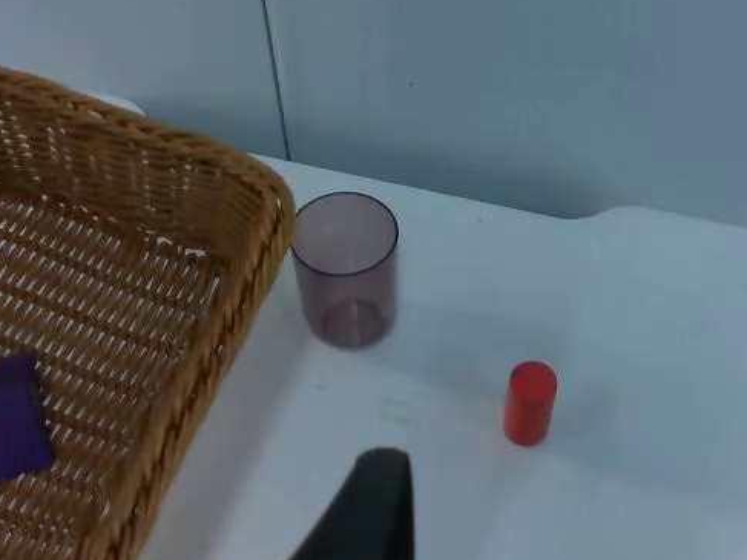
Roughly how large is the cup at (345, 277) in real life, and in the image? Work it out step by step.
True size ≈ 10.8 cm
Endpoints: (345, 192), (345, 347)
Apparent size = 347 − 192 = 155 px
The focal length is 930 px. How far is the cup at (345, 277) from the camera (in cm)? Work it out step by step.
Depth = focal length × true size ÷ apparent size = 930 × 10.8 ÷ 155 = 64.8 cm
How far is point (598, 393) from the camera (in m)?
0.638
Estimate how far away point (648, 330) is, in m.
0.674
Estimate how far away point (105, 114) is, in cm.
53.7
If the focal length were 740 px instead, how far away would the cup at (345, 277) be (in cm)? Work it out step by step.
Depth = focal length × true size ÷ apparent size = 740 × 10.8 ÷ 155 = 51.6 cm
